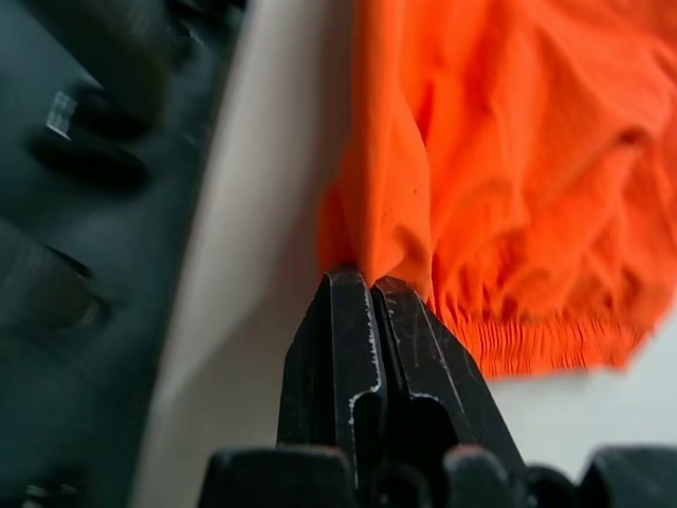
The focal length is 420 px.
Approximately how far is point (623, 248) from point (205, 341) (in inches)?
5.93

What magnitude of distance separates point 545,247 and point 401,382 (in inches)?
3.63

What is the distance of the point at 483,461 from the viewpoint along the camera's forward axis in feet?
0.164

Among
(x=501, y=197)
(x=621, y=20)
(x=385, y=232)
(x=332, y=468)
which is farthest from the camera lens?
(x=621, y=20)

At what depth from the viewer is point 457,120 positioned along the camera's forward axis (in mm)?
118

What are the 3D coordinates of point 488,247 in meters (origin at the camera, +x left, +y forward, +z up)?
(-0.045, 0.121, 0.001)

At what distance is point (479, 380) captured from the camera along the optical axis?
0.201 ft

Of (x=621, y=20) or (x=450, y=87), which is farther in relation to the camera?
(x=621, y=20)

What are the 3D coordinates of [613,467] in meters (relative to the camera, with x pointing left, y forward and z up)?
(-0.030, 0.045, -0.023)

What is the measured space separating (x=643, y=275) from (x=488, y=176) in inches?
3.60

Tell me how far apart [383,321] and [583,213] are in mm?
104

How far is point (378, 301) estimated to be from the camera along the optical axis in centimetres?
7.6

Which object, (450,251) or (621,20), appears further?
(621,20)

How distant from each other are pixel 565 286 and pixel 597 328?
1.20 inches

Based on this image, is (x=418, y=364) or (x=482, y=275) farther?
(x=482, y=275)

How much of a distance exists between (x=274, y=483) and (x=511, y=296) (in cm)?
10.2

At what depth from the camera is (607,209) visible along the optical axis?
0.144 meters

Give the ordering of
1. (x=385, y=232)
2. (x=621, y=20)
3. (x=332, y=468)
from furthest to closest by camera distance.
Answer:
(x=621, y=20), (x=385, y=232), (x=332, y=468)

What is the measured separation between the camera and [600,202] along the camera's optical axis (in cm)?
14.2

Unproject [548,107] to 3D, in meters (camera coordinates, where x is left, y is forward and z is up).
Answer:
(-0.068, 0.132, 0.046)

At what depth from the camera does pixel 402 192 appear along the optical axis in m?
0.095

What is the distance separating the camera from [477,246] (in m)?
0.118

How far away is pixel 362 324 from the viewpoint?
6.8cm
